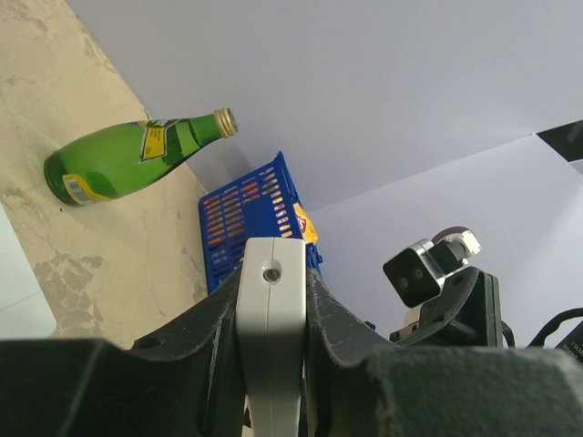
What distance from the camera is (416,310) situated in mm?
275

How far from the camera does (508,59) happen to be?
763 millimetres

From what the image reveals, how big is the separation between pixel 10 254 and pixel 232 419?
243 mm

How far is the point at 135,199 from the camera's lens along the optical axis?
0.50 meters

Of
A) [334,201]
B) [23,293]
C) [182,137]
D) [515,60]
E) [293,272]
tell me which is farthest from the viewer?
[334,201]

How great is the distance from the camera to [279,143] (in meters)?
0.80

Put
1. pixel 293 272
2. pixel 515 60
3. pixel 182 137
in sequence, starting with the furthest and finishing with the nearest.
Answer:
pixel 515 60, pixel 182 137, pixel 293 272

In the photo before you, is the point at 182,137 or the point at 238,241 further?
the point at 238,241

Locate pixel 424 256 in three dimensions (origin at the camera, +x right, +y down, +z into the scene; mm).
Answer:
(96, 26, 265)

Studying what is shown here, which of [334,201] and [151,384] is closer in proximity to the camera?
[151,384]

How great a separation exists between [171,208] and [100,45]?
0.28 meters

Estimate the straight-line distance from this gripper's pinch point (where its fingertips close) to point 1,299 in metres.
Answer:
0.21

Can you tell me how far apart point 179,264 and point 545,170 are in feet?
3.09

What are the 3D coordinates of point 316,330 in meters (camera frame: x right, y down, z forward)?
(0.005, 0.027, 0.087)

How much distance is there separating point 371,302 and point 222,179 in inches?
18.23

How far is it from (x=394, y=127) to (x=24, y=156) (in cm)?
73.7

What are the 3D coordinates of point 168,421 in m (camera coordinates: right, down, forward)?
(-0.020, 0.031, 0.055)

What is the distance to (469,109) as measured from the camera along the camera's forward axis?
0.86 m

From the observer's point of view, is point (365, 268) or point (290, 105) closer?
point (290, 105)

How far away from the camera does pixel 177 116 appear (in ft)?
2.24

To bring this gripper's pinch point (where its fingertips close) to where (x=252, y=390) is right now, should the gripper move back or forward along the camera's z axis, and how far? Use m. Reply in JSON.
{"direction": "back", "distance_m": 0.029}

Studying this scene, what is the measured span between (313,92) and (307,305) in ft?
2.20

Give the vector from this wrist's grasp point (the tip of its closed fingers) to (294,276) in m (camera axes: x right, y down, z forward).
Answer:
(0.007, -0.007, -0.038)

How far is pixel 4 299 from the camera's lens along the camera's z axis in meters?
0.24

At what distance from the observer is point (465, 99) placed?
830 millimetres

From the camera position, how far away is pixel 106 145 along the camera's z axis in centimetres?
33.1

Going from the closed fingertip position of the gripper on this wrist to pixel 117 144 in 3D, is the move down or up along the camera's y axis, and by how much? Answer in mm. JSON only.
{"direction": "up", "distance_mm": 97}
